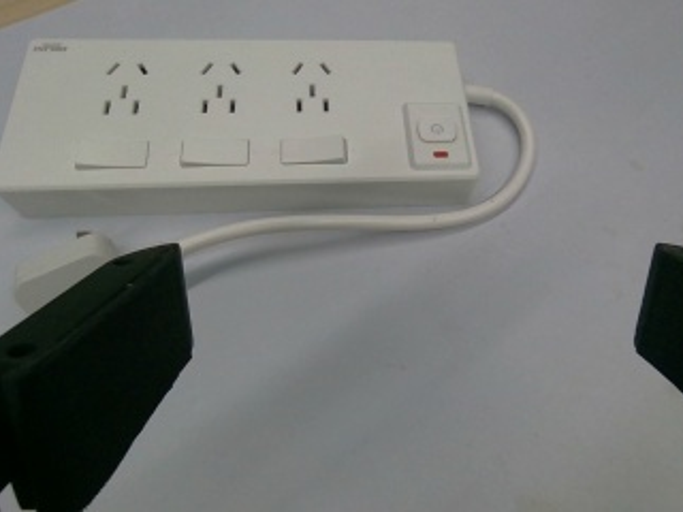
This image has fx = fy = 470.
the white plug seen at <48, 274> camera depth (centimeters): 17
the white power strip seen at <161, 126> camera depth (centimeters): 21
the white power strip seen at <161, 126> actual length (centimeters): 21
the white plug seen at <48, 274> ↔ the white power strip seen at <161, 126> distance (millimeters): 81
